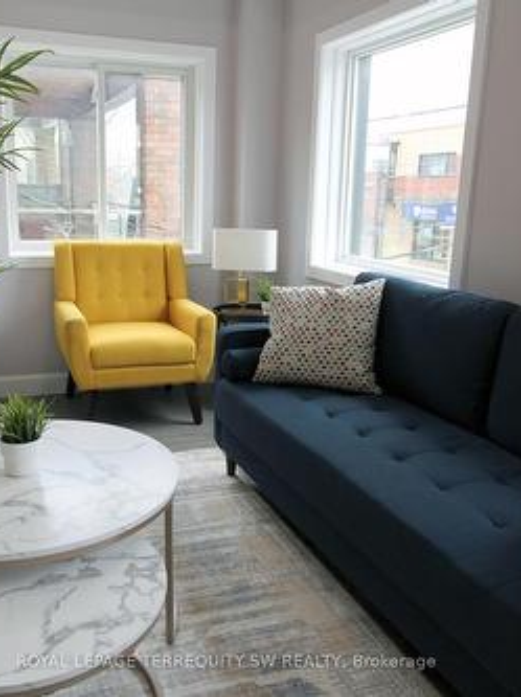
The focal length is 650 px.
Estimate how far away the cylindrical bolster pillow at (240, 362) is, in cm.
270.7
